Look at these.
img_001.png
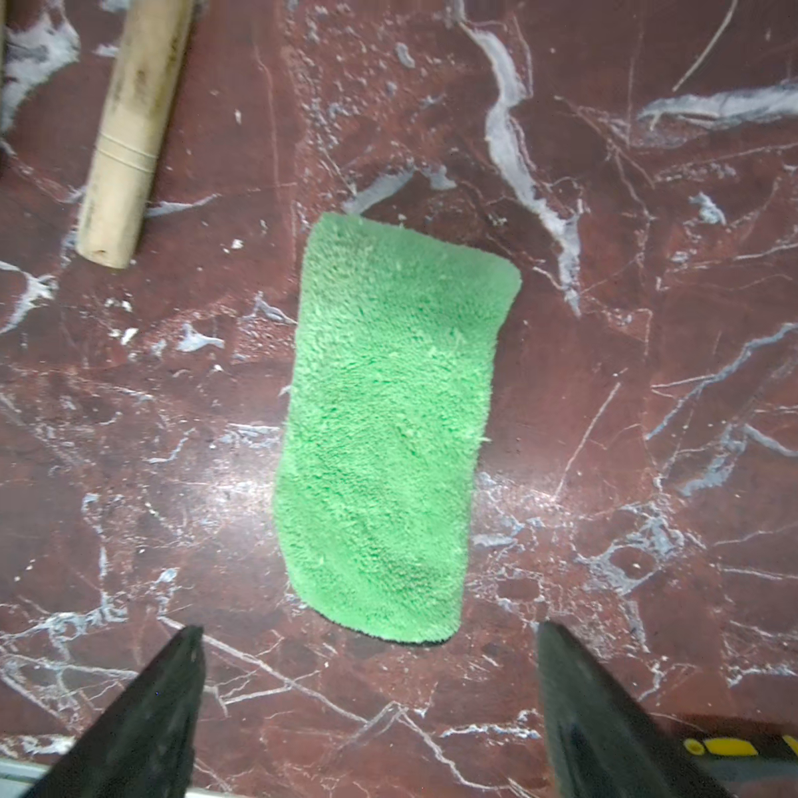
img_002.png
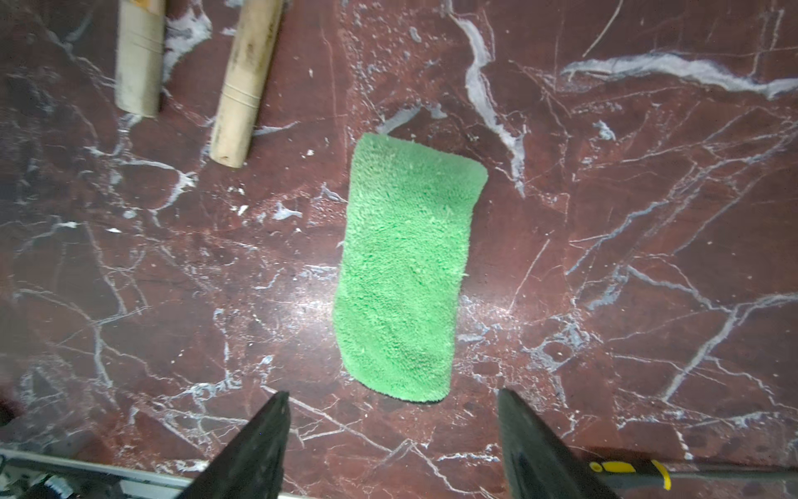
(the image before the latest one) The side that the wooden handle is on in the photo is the left.
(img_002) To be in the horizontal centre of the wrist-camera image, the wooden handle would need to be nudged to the right.
